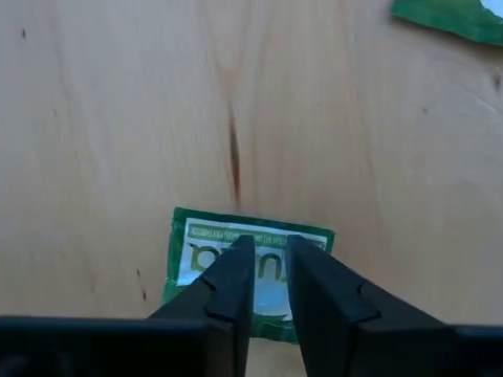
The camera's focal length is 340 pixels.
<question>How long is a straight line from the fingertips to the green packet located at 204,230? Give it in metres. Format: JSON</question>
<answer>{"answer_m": 0.021}</answer>
